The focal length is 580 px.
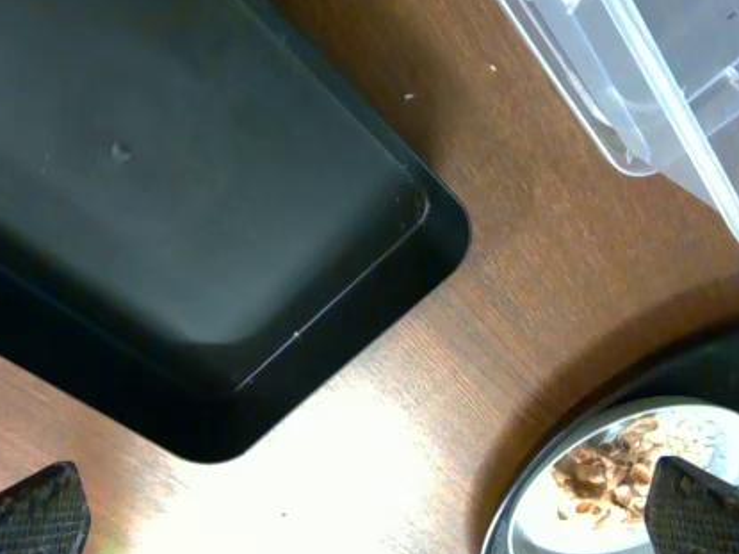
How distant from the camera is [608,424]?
1.157ft

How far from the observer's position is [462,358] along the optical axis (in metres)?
0.34

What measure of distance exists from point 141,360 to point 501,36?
236mm

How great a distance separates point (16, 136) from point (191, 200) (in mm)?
75

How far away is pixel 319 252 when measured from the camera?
0.946 feet

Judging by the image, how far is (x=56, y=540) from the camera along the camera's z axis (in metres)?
0.09

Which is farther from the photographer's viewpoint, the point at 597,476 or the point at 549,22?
the point at 597,476

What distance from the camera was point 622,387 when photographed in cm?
35.1

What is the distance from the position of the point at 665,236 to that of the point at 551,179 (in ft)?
0.26

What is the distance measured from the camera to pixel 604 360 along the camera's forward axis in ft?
1.16

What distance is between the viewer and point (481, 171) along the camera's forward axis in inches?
11.14

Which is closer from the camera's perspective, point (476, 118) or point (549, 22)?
point (549, 22)

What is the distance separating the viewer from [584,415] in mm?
355

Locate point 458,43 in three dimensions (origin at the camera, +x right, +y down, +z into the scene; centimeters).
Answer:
(3.9, -10.2, 25.4)

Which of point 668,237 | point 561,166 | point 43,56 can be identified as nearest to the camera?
point 43,56

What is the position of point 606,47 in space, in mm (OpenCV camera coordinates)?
(105, -102, 257)

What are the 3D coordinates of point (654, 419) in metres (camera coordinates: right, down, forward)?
(0.182, 0.091, 0.365)

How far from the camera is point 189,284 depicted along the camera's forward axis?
28.7 cm

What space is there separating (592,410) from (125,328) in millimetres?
274

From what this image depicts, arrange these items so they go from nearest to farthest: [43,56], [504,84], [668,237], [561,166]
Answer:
[43,56] → [504,84] → [561,166] → [668,237]

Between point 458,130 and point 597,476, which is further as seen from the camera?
point 597,476
